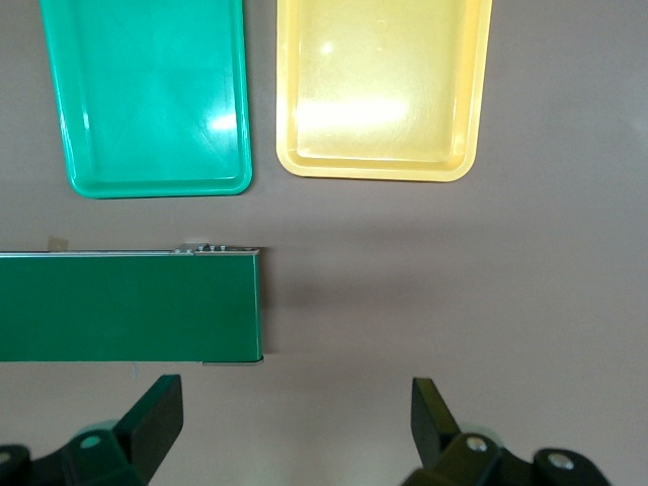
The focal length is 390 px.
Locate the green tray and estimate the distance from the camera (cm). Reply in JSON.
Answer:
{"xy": [147, 96], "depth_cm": 53.2}

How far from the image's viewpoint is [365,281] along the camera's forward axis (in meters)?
0.581

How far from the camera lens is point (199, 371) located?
2.008ft

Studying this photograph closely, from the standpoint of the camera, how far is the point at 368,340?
0.600 meters

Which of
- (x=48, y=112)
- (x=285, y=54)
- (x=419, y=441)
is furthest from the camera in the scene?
(x=48, y=112)

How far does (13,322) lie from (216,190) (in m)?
0.323

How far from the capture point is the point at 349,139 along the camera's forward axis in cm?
54.2

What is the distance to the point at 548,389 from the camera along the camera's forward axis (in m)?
0.616

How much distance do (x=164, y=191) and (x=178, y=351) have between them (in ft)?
0.718

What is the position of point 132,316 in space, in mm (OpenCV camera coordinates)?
(-259, 96, 520)

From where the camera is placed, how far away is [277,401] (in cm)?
62.2

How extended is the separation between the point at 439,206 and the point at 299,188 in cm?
20.2

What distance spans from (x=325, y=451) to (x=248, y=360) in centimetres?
23.3

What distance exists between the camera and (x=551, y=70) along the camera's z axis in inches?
20.50

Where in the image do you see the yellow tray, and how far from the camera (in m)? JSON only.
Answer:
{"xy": [381, 87], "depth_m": 0.526}

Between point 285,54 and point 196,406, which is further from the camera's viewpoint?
point 196,406

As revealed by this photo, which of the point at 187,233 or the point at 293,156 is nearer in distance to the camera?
the point at 293,156

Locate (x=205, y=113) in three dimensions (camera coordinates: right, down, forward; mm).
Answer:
(-167, -179, 536)

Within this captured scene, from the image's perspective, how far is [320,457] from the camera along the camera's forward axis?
0.643 m
